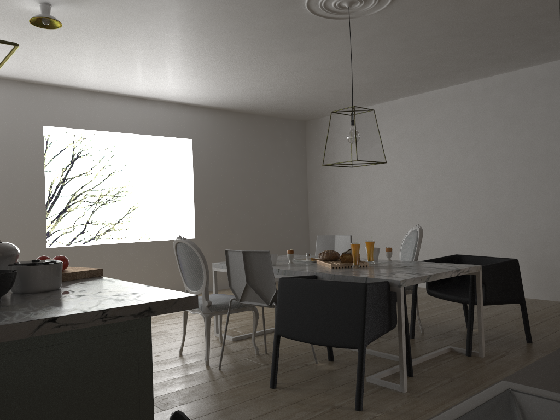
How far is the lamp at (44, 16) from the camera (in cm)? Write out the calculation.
Endpoints: (29, 21), (60, 22)
True size ≈ 20.4 cm
Size in the image = √((60 - 29)² + (22 - 21)²) = 31 px
Focal length ≈ 480 px
Distance from the camera = focal length · true size / size in the image = 480 · 20.4 / 31 = 315.9 cm
